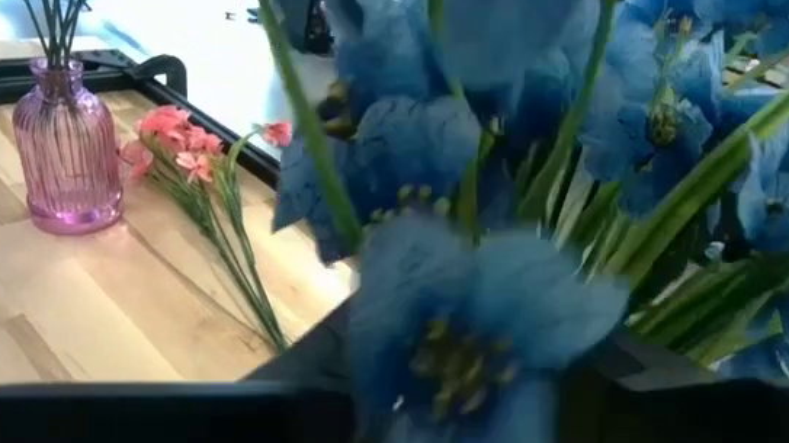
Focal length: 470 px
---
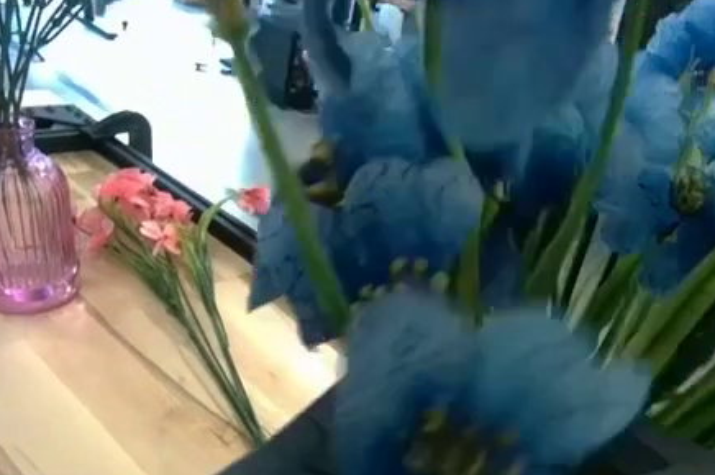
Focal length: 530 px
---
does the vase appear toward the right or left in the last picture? Left.
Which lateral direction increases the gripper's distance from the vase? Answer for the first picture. Right.
